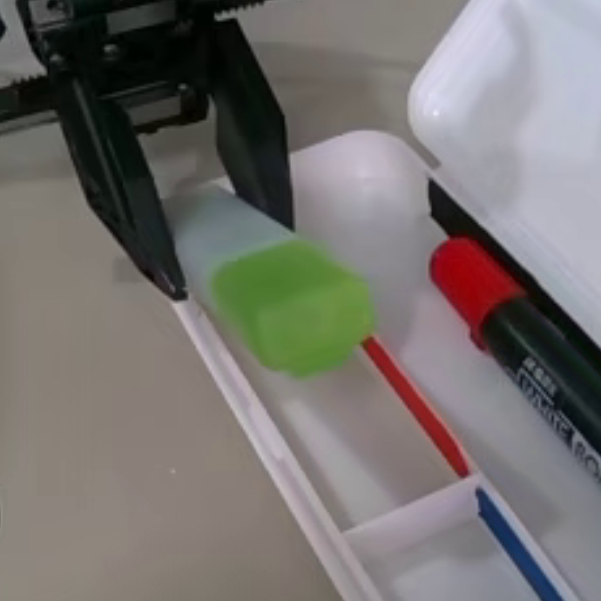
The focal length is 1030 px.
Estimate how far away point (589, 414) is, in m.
0.240
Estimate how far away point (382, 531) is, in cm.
23.4
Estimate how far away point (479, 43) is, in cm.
29.4
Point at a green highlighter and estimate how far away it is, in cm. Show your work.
Pixel: (293, 304)
Opposite edges: (218, 320), (299, 238)
Size in the image = sqrt((299 - 218)^2 + (320 - 238)^2) = 115 px
True size: about 2.9 cm
Distance from the camera = focal length * true size / size in the image = 1030 * 2.9 / 115 = 26.0 cm
